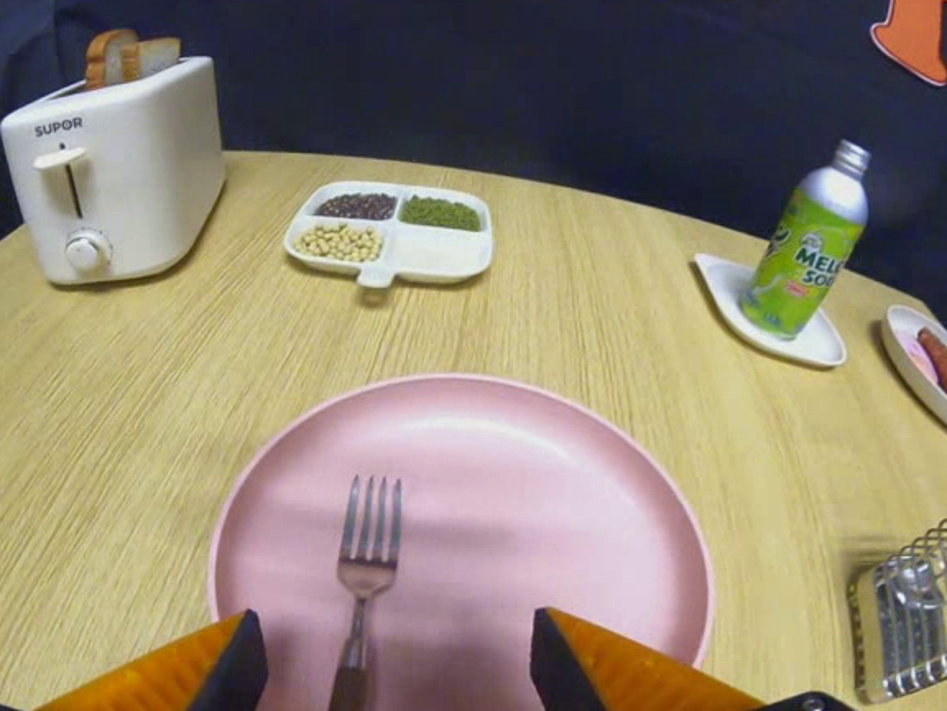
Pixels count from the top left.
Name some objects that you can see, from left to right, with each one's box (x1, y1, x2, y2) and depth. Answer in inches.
white toaster: [0, 56, 225, 285]; 10.8 in
bread slice: [85, 28, 138, 89]; 10.4 in
white divided tray: [284, 181, 493, 288]; 14.6 in
white oval dish: [694, 253, 847, 369]; 13.7 in
green bottle: [738, 142, 870, 339]; 10.7 in

